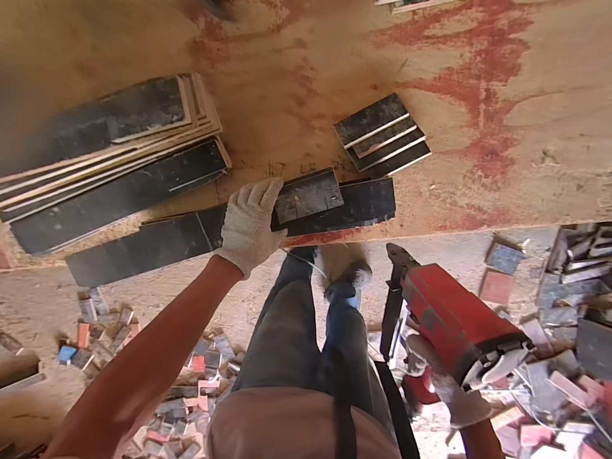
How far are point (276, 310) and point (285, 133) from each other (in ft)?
1.42

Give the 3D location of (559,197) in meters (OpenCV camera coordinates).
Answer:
(0.578, -0.073, 0.588)

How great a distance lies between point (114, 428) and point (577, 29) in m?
1.02

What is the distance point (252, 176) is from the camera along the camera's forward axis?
605 millimetres

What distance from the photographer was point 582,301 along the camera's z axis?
1.37 metres

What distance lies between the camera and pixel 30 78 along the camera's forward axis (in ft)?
1.88

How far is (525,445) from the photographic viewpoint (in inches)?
58.67

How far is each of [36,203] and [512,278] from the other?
6.100 ft

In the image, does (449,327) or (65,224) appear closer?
(449,327)

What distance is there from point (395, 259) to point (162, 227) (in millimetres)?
442

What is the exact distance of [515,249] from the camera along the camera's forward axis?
128.9 centimetres

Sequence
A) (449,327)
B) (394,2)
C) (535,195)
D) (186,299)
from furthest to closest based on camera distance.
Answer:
1. (535,195)
2. (394,2)
3. (186,299)
4. (449,327)

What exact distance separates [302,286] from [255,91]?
0.56 metres

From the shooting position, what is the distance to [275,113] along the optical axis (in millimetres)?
564

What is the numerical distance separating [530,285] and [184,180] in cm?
167.0

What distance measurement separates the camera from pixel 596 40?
539 mm

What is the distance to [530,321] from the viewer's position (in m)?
1.40

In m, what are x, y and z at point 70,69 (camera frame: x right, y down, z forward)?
(-0.519, -0.352, 0.568)

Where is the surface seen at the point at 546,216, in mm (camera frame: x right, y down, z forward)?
(557, -31, 599)

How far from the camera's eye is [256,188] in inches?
17.25

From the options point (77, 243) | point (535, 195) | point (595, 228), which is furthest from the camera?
point (595, 228)

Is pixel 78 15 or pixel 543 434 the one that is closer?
pixel 78 15

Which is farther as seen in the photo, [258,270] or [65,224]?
[258,270]
